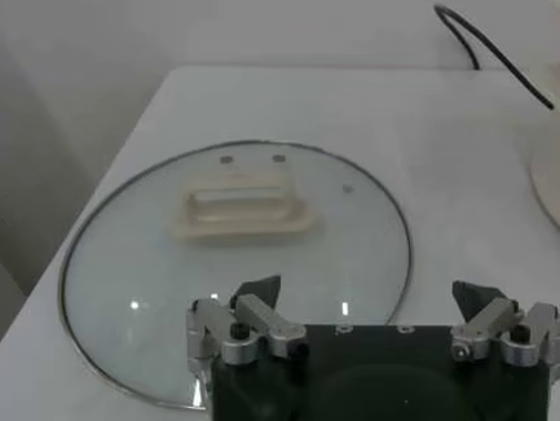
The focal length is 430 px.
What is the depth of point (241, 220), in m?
0.337
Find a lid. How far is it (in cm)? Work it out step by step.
Position in the image: (246, 211)
Edges: (68, 334), (387, 191)
Span in pixels = √((387 - 68)² + (334 - 191)²) = 350 px
Physical span ≈ 28.1 cm
Distance = focal length × physical span / span in pixels = 430 × 28.1 / 350 = 34.5 cm
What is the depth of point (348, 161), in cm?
45.2
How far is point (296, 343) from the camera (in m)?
0.144
